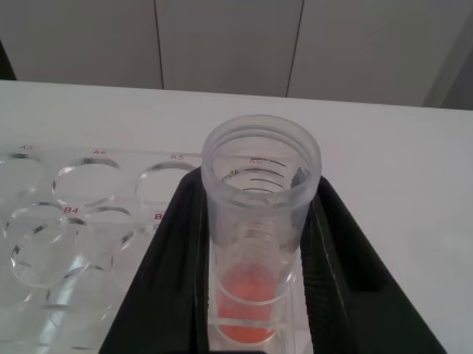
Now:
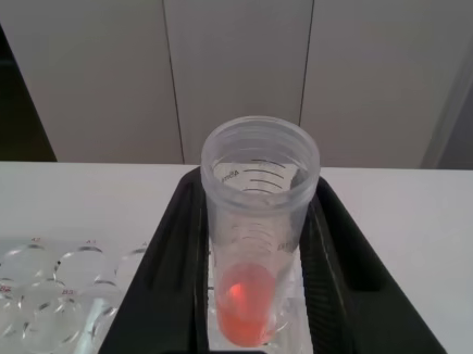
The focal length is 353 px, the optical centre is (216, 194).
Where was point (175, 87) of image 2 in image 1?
[166, 23]
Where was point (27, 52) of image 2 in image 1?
out of view
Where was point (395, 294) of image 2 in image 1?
on the gripper
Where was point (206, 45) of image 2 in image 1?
out of view
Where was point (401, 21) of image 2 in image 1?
out of view
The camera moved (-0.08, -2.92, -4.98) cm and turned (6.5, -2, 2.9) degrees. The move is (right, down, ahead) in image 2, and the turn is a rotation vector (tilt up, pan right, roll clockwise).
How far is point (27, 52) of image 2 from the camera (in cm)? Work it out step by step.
In image 1: out of view, so can't triangulate
Estimated depth ≈ 86.9 cm
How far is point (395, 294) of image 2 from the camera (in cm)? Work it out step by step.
In image 1: it moves with the camera, so can't triangulate
Estimated depth ≈ 7.8 cm
